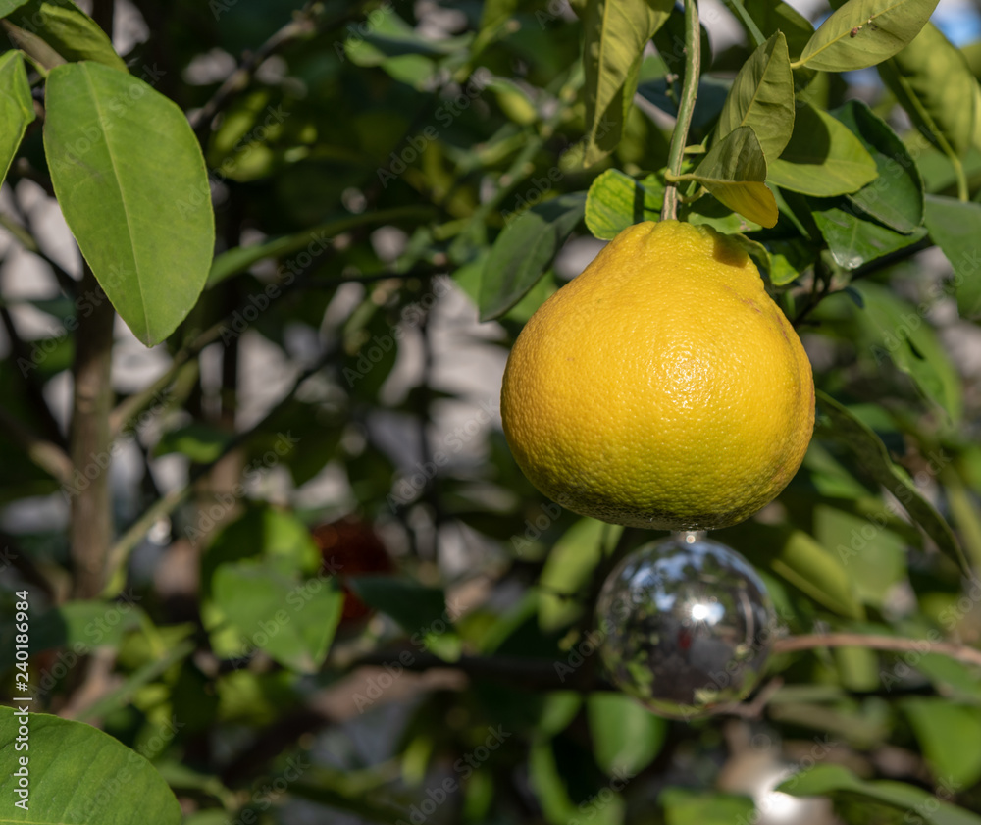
> If you measured the green leaf at (130,192) with a tape, what would you get along its longest side?
[A] 0.050 metres
[B] 0.082 metres
[C] 0.030 metres
[D] 0.136 metres
B
> How far away from the viewer does the yellow lemon at (660,386) sit?
[A] 0.381 metres
[B] 0.183 metres
A
> What's the minimum gripper opening that fits around the silver reflective ball at (685,625)?
[A] 0.064 metres
[B] 0.035 metres
A
> Tell me the distance between the silver reflective ball at (685,625) and the yellow lemon at (660,386).
[A] 0.086 metres
[B] 0.154 metres
B
> The silver reflective ball at (685,625) and the green leaf at (130,192): which is further from the camera?
[A] the green leaf
[B] the silver reflective ball
B
